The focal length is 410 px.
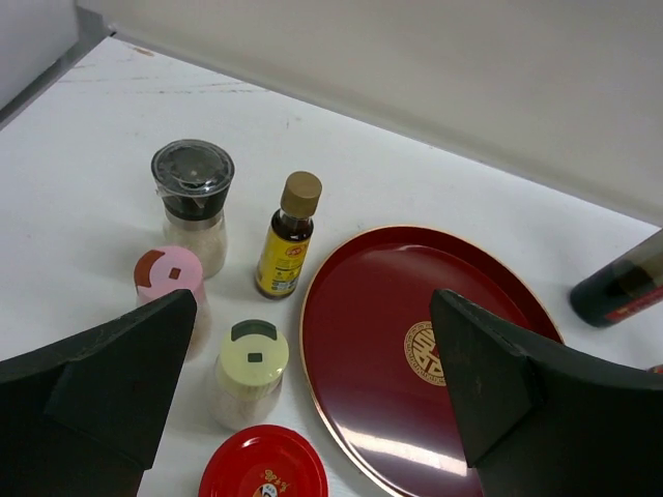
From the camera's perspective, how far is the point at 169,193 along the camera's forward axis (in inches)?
11.79

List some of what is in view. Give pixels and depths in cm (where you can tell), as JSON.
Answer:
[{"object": "pink-lidded shaker", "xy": [171, 283]}, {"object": "small brown bottle", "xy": [285, 238], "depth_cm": 33.9}, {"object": "grinder", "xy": [194, 207], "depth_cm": 31.2}, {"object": "red-lidded jar", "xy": [264, 469], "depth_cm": 21.1}, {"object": "round red tray", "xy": [363, 312], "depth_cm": 42.9}, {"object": "cream-lidded shaker", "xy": [251, 371], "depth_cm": 26.2}]

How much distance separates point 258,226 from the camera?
0.46 m

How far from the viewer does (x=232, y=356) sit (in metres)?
0.26

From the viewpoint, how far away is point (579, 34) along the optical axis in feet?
1.64

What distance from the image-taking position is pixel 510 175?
2.115ft

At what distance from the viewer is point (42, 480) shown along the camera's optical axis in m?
0.07

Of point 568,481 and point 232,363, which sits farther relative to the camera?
point 232,363

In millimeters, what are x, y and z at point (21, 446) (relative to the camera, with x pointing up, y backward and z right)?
(-32, -67, -51)

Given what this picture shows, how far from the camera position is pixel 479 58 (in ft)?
1.79

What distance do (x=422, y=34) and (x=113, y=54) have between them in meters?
0.43

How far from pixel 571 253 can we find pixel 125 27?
745 millimetres

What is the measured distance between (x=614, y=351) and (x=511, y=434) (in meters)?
0.53

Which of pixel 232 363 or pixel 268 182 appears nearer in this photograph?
pixel 232 363

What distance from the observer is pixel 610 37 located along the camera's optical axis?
1.626 feet

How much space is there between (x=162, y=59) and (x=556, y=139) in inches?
23.93

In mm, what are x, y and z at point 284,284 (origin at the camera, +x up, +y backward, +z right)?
(-29, -390, -38)

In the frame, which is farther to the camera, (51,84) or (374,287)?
(51,84)
